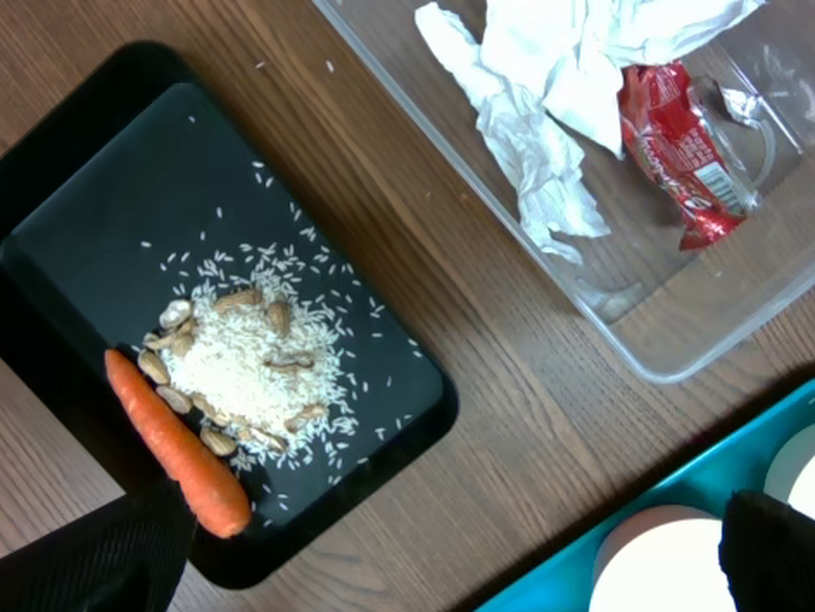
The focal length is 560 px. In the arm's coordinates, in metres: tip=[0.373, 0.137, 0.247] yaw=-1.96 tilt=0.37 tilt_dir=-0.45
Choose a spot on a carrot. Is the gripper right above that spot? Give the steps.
Carrot: pixel (211, 490)
Going straight down, the gripper lands at: (448, 330)
Gap right in the image ~ -0.138 m
Gap up in the image ~ -0.092 m
Image right, in the arm's axes = (cos(yaw), sin(yaw)) = (cos(-1.96), sin(-1.96)) = (-0.379, -0.925)
Image up, in the arm's axes = (-sin(yaw), cos(yaw)) = (0.925, -0.379)
Move = gap right * image right + gap up * image up = -0.138 * (-0.379, -0.925) + (-0.092) * (0.925, -0.379) = (-0.033, 0.163) m
Target = tip + move = (0.373, 0.137) + (-0.033, 0.163) = (0.340, 0.300) m
Length of the move = sqrt((-0.033)**2 + 0.163**2) = 0.166 m
Lined up (within 0.02 m)? 0.166 >= 0.02, so no
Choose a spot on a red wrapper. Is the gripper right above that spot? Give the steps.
Red wrapper: pixel (669, 139)
Going straight down, the gripper lands at: (448, 330)
Gap right in the image ~ 0.121 m
Gap up in the image ~ 0.110 m
Image right, in the arm's axes = (cos(yaw), sin(yaw)) = (cos(-1.96), sin(-1.96)) = (-0.379, -0.925)
Image up, in the arm's axes = (-sin(yaw), cos(yaw)) = (0.925, -0.379)
Move = gap right * image right + gap up * image up = 0.121 * (-0.379, -0.925) + 0.110 * (0.925, -0.379) = (0.056, -0.154) m
Target = tip + move = (0.373, 0.137) + (0.056, -0.154) = (0.429, -0.017) m
Length of the move = sqrt(0.056**2 + (-0.154)**2) = 0.164 m
Lined up (within 0.02 m)? 0.164 >= 0.02, so no
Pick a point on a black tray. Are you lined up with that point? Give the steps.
Black tray: pixel (120, 175)
Going straight down, the gripper lands at: (448, 330)
Gap right in the image ~ -0.196 m
Gap up in the image ~ 0.091 m
Image right, in the arm's axes = (cos(yaw), sin(yaw)) = (cos(-1.96), sin(-1.96)) = (-0.379, -0.925)
Image up, in the arm's axes = (-sin(yaw), cos(yaw)) = (0.925, -0.379)
Move = gap right * image right + gap up * image up = -0.196 * (-0.379, -0.925) + 0.091 * (0.925, -0.379) = (0.158, 0.147) m
Target = tip + move = (0.373, 0.137) + (0.158, 0.147) = (0.531, 0.284) m
Length of the move = sqrt(0.158**2 + 0.147**2) = 0.216 m
Lined up (within 0.02 m)? 0.216 >= 0.02, so no
